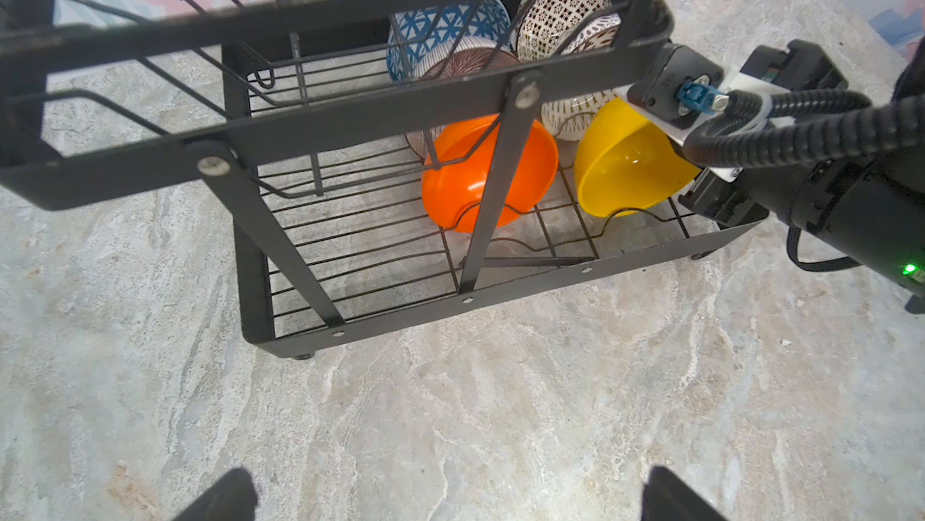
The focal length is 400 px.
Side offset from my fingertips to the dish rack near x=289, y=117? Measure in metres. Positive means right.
-0.043
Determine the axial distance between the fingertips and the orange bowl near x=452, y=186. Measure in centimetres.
25.8
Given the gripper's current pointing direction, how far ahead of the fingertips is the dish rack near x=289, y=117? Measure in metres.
0.056
